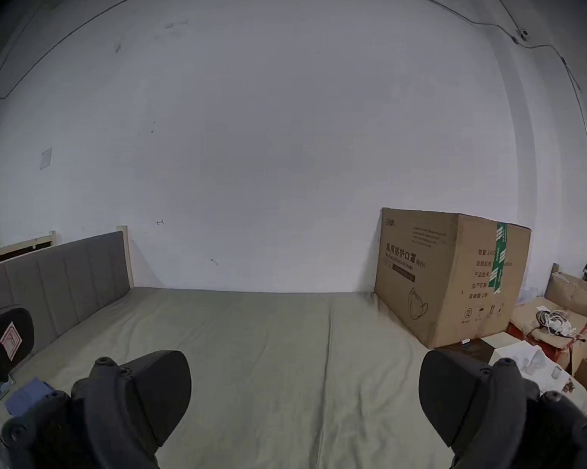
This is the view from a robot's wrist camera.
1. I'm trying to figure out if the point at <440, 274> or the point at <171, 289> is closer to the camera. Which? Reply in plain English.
The point at <440, 274> is closer to the camera.
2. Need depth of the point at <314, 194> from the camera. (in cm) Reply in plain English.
That's 113.4 cm.
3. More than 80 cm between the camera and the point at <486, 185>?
yes
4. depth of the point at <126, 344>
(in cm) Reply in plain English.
Estimated at 55.8 cm.
